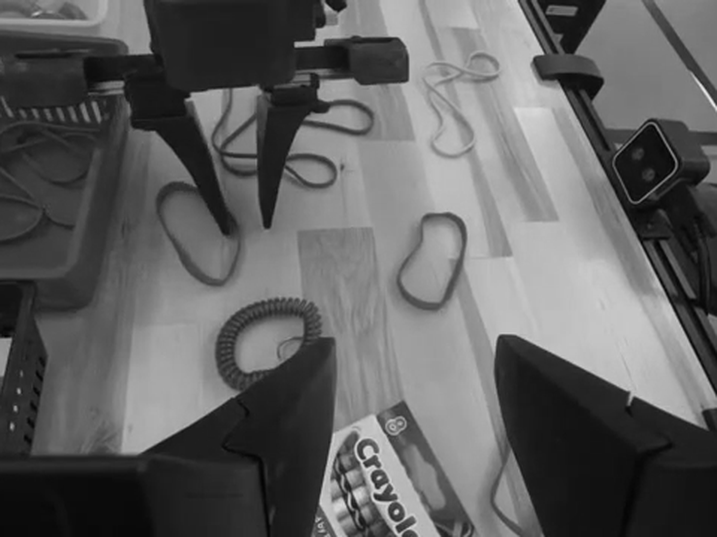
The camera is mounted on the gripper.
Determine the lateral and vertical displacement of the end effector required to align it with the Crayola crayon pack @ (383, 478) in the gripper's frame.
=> left by 0.008 meters / down by 0.106 meters
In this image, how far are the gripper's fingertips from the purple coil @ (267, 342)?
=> 0.158 meters
